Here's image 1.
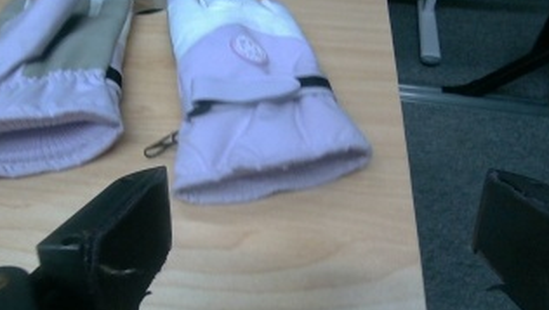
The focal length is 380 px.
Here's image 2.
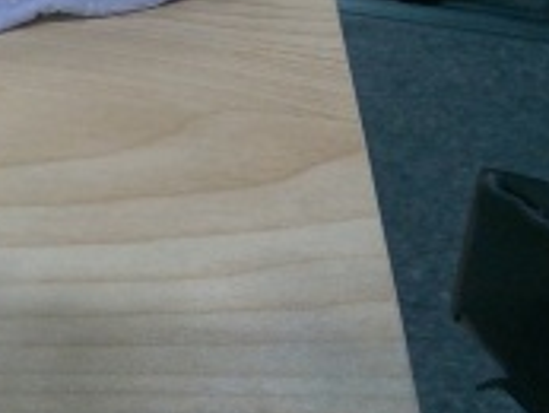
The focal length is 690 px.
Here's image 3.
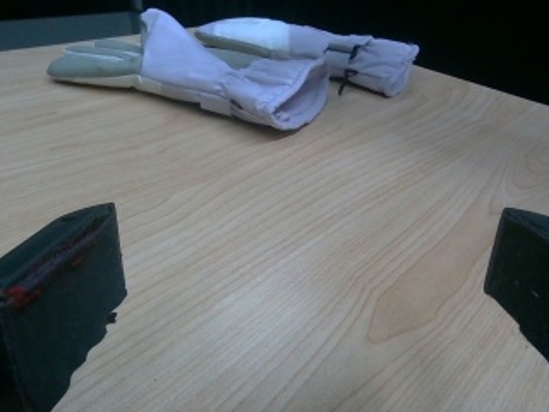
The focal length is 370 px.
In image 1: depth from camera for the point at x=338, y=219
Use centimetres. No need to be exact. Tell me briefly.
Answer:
It's roughly 21 centimeters from the lens.
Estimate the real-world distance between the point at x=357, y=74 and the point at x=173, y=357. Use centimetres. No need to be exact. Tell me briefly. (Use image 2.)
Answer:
Somewhere around 108 centimeters.
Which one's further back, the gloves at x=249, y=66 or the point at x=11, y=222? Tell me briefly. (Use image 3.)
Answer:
The gloves at x=249, y=66 is the farther one.
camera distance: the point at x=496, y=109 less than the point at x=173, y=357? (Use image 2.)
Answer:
no
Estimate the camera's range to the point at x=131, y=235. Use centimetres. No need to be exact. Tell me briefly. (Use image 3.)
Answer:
The point at x=131, y=235 sits about 19 centimeters away.
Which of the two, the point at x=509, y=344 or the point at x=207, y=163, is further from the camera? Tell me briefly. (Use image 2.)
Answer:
The point at x=207, y=163 is farther.
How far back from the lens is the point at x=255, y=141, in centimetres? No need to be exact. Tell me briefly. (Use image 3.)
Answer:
Estimated at 28 centimeters.
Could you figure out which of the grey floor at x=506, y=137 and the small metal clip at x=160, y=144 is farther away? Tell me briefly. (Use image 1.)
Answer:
The grey floor is more distant.
